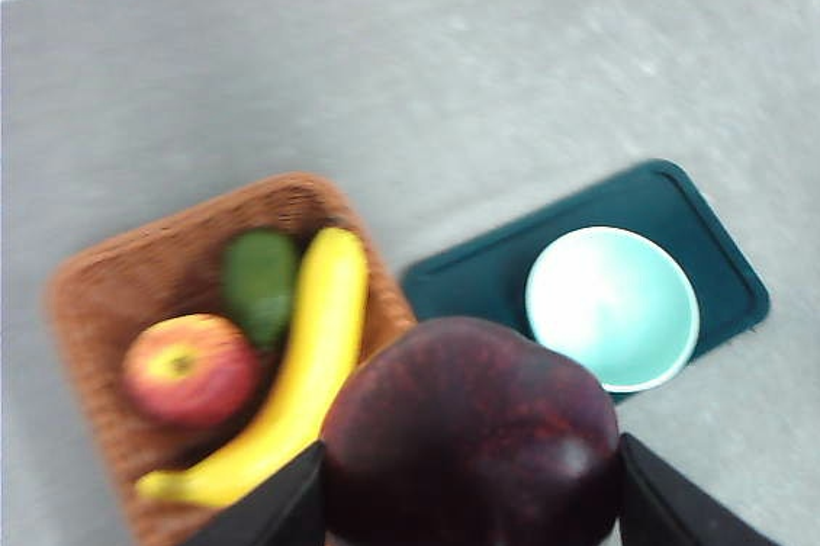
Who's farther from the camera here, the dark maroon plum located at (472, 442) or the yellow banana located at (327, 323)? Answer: the yellow banana
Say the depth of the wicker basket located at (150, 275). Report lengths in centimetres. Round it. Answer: 45 centimetres
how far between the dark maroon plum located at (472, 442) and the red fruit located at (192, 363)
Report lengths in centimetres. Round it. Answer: 33 centimetres
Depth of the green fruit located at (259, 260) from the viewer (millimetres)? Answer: 428 millimetres
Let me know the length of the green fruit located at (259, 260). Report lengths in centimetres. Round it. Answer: 7 centimetres
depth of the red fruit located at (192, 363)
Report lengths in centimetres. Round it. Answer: 39 centimetres
